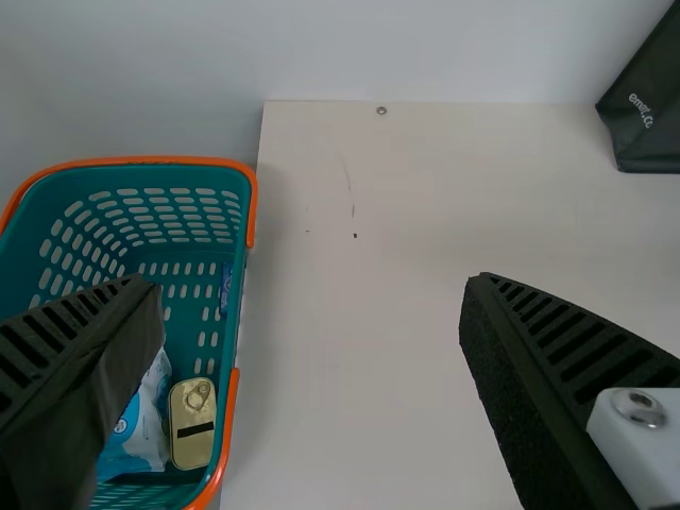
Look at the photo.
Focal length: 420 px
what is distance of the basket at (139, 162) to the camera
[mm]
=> approx. 495 mm
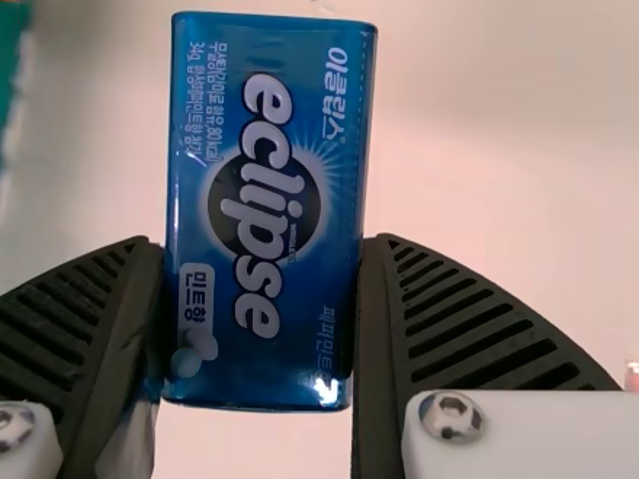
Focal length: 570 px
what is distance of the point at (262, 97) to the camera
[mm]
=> approx. 104 mm
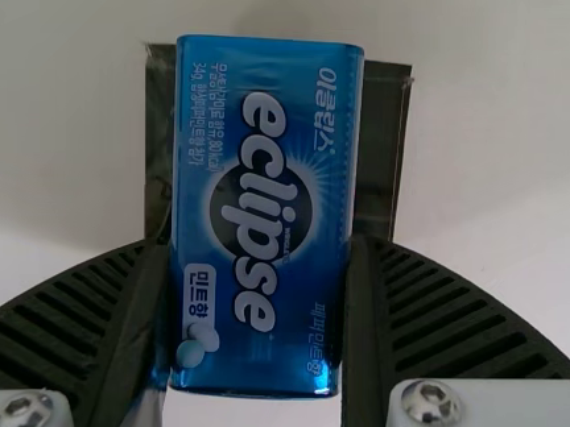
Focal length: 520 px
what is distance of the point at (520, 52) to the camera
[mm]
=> approx. 137 mm
